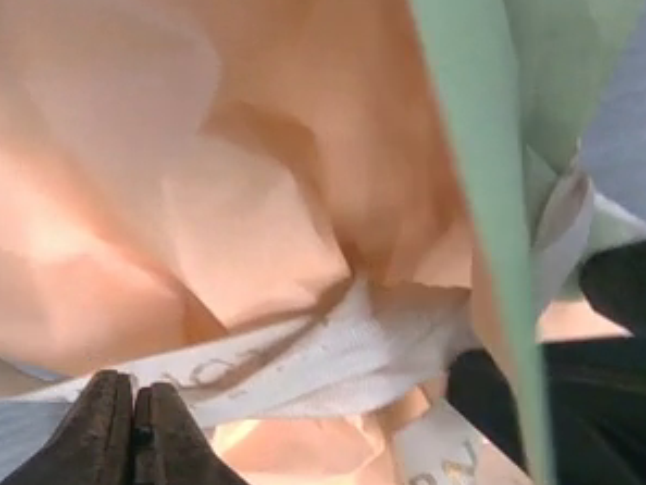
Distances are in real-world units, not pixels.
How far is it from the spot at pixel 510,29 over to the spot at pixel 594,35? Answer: 2.5 centimeters
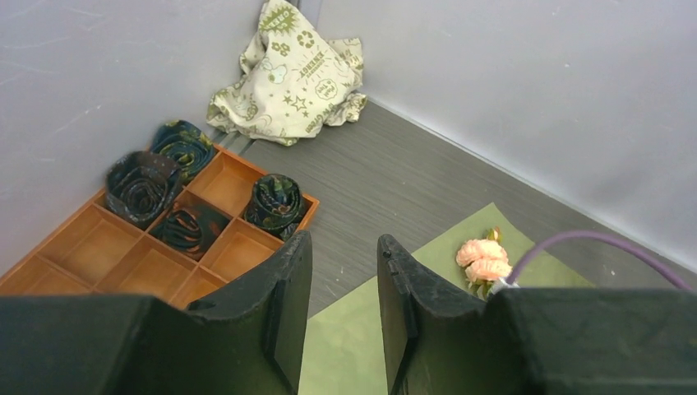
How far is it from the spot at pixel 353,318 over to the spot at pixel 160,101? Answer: 41.3 centimeters
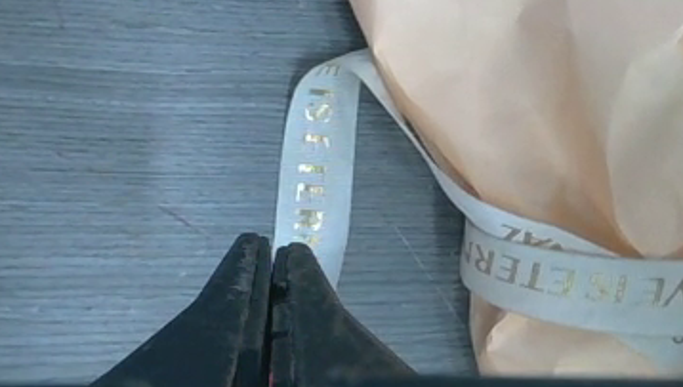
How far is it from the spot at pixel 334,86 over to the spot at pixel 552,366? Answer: 12.0 centimeters
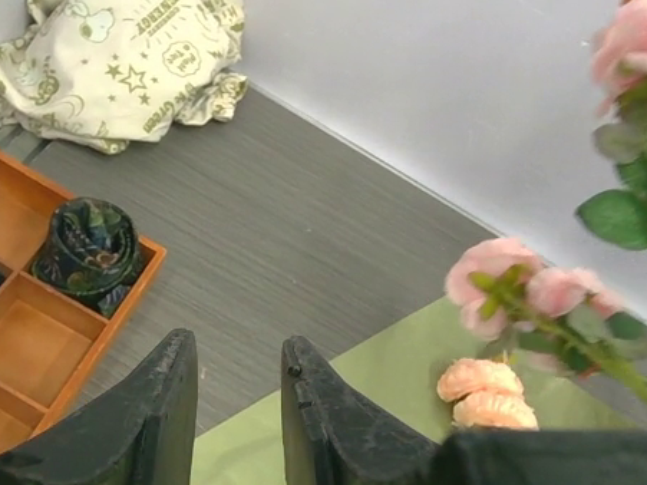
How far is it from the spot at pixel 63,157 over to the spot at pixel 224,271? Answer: 19.5 centimeters
